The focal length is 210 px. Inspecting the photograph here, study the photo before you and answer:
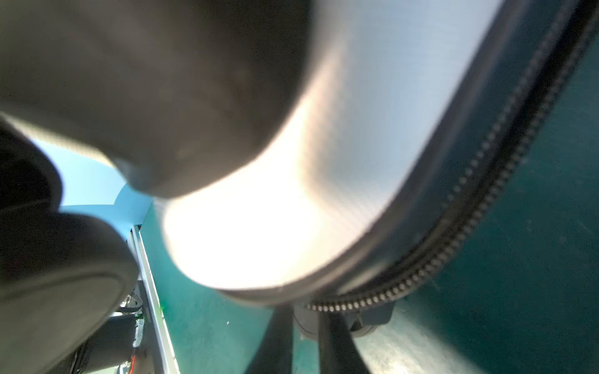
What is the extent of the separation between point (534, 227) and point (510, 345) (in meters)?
0.058

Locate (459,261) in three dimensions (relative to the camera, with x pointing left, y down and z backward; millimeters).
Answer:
(-97, 48, -127)

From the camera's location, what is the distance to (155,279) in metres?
0.392

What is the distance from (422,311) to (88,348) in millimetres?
427

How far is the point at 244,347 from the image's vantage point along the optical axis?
21.3 centimetres

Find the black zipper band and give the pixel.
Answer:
(469,210)

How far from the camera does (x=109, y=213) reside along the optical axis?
53.5cm

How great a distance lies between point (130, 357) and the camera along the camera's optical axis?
1.038 feet

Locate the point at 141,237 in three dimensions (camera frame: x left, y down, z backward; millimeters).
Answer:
(383, 136, -505)

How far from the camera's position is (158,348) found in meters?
0.305

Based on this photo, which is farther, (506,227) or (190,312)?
(190,312)

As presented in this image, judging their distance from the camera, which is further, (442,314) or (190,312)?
(190,312)

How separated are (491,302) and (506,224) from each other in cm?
4.1

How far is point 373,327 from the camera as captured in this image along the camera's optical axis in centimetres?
14.4

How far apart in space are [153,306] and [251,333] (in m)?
0.246

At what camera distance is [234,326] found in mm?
230

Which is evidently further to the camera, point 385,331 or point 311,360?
point 311,360

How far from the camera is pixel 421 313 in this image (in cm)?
13.1
